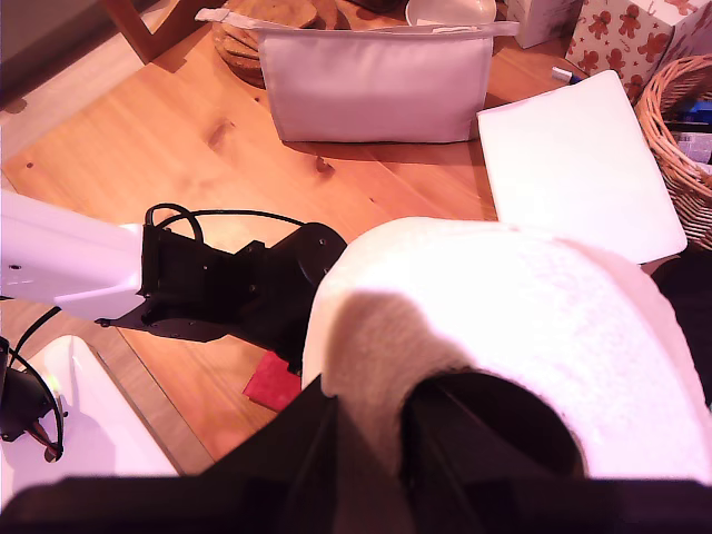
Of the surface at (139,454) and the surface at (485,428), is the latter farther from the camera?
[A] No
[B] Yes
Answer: [A] No
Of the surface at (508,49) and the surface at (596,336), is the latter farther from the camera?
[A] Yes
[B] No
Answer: [B] No
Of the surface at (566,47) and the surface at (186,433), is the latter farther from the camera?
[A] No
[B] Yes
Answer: [A] No
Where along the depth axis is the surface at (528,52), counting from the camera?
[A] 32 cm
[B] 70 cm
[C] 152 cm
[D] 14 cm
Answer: [B] 70 cm
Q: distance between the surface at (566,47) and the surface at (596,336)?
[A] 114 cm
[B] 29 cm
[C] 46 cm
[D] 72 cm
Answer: [D] 72 cm
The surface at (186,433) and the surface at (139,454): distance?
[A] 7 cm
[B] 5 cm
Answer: [B] 5 cm
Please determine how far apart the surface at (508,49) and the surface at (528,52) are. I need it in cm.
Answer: 3 cm.
